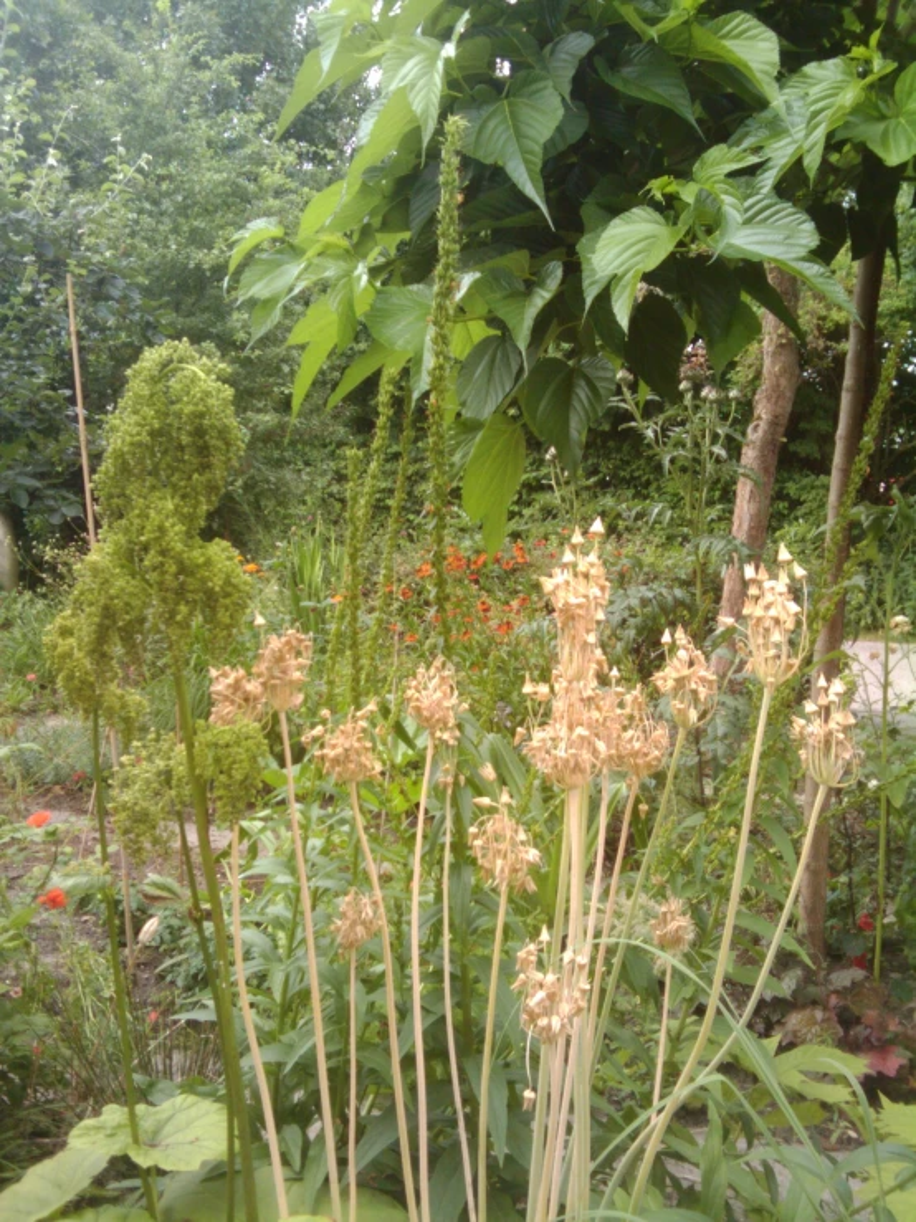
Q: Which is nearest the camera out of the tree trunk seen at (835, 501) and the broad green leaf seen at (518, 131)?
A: broad green leaf
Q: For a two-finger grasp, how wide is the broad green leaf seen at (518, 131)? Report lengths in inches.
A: 4.5
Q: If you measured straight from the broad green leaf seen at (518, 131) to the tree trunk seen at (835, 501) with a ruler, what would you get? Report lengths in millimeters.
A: 1825
